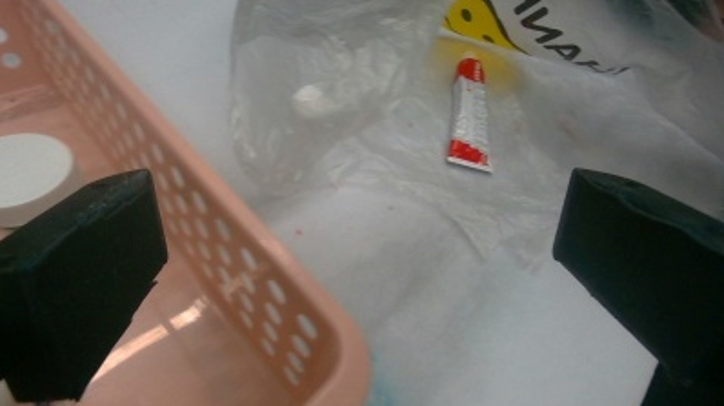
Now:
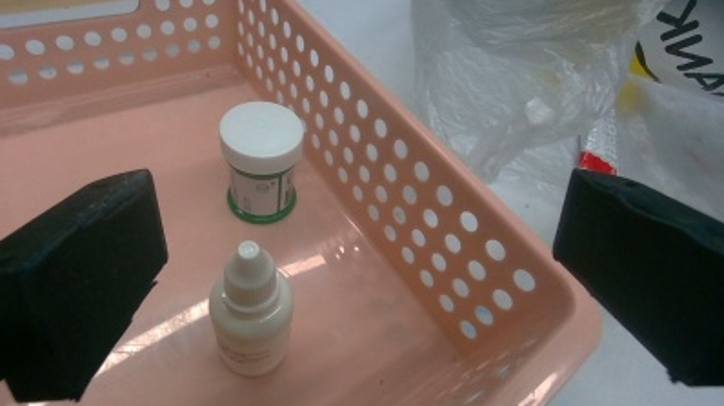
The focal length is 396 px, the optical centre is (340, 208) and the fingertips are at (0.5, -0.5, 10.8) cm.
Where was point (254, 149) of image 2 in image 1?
out of view
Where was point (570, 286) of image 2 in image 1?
[339, 333]
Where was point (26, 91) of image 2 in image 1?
out of view
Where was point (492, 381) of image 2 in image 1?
out of view
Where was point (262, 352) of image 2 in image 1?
out of view
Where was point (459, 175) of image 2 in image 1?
[226, 207]
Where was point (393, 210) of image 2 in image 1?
[200, 246]
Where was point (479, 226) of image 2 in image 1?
[257, 265]
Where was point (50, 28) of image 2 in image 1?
out of view
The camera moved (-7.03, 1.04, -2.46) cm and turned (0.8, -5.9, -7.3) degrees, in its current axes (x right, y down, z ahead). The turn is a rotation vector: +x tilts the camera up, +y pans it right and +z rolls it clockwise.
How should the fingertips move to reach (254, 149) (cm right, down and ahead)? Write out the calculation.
Same point in image 1: out of view, so can't triangulate
Estimated depth ≈ 18.1 cm
Right of the camera = (x − centre x) × depth / focal length = (254 − 340) × 18.1 / 396 = -3.9 cm
Down from the camera = (y − centre y) × depth / focal length = (149 − 208) × 18.1 / 396 = -2.7 cm
From the fingertips = (right, down, depth) − fingertips = (-3.9, -2.7, 18.1) − (0.5, -0.5, 10.8) = (-4.4, -2.2, 7.3) cm
Would closing now pinch that exact spot? no
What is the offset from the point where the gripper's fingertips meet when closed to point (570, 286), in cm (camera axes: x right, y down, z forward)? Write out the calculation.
Same point in image 1: (339, 333)
Lens distortion: small
Corrected for the turn = (339, 333) rotated by (-0.8, 5.9, 7.3) degrees = (363, 341)
Parallax in x = 363 − 570 = -207 px
Pixels from centre = 363 − 340 = 23 px
Depth = (focal length × move right − pixels from centre × move ahead) / parallax = (396 × (-7.03) − 23 × (-2.46)) / (-207) = (-2783.88 − (-56.58)) / (-207) = -2727.3 / (-207) = 13.2 cm
Right of the camera = (x − centre x) × depth / focal length = (570 − 340) × 13.2 / 396 = 7.7 cm
Down from the camera = (y − centre y) × depth / focal length = (286 − 208) × 13.2 / 396 = 2.6 cm
From the fingertips = (right, down, depth) − fingertips = (7.7, 2.6, 13.2) − (0.5, -0.5, 10.8) = (7.2, 3.1, 2.4) cm
Would closing now pinch that exact spot? no
